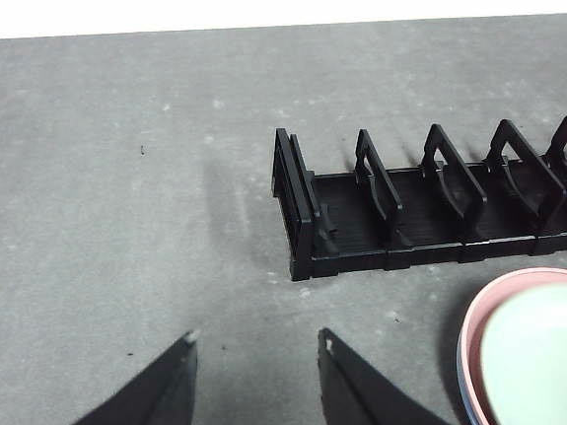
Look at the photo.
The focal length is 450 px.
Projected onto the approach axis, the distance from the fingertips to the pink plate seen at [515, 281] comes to nine inches.
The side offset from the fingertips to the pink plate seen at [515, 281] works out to eight inches right.
